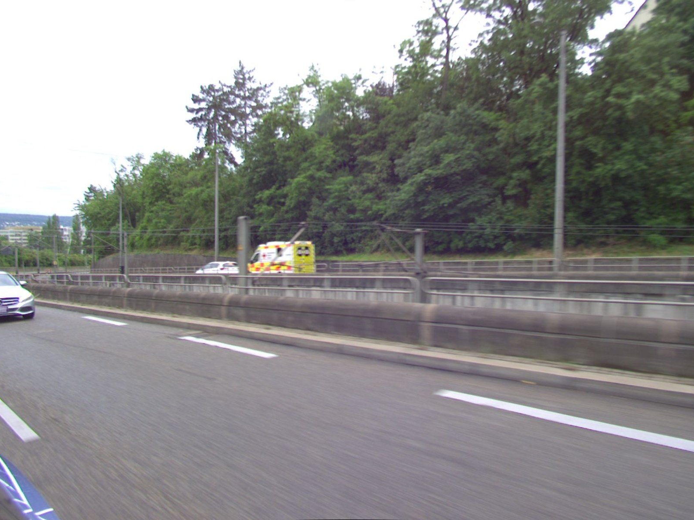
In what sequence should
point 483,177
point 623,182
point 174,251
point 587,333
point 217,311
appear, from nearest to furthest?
point 587,333
point 217,311
point 623,182
point 483,177
point 174,251

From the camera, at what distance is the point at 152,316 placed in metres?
11.1

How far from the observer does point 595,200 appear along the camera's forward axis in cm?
2246

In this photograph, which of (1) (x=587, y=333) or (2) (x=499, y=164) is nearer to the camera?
(1) (x=587, y=333)

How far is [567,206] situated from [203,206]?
137ft

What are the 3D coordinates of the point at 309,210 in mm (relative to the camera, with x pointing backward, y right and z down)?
(-35987, -3140, -3981)

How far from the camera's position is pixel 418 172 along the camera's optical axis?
82.7 feet

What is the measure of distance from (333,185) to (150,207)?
38.3 meters

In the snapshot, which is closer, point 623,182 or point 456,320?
point 456,320

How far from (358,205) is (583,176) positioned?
15.5 m

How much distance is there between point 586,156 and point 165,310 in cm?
2067

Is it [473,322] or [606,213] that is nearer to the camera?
[473,322]

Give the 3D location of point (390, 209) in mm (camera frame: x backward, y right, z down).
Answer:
(-29605, 3005, -3354)

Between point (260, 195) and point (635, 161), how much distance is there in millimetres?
27494

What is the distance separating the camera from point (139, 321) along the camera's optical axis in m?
11.1

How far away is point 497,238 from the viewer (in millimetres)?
24813

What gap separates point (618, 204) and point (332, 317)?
19088 millimetres

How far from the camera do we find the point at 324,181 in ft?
119

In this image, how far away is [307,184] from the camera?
3369 cm

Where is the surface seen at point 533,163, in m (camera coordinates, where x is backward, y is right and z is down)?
(-30.10, 13.05, -6.60)

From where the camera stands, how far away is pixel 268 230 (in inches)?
1521

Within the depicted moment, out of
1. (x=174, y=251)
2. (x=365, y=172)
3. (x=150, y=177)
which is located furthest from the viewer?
(x=150, y=177)

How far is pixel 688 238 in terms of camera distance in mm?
20175
